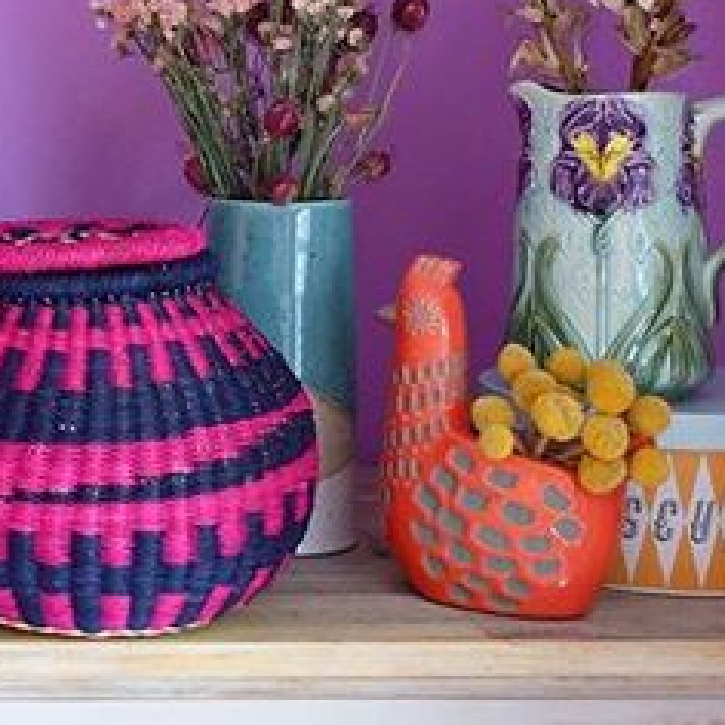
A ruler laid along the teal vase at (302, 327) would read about 0.6ft.
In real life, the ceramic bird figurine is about 0.6ft long.
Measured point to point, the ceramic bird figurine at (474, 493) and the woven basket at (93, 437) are 0.7ft apart.
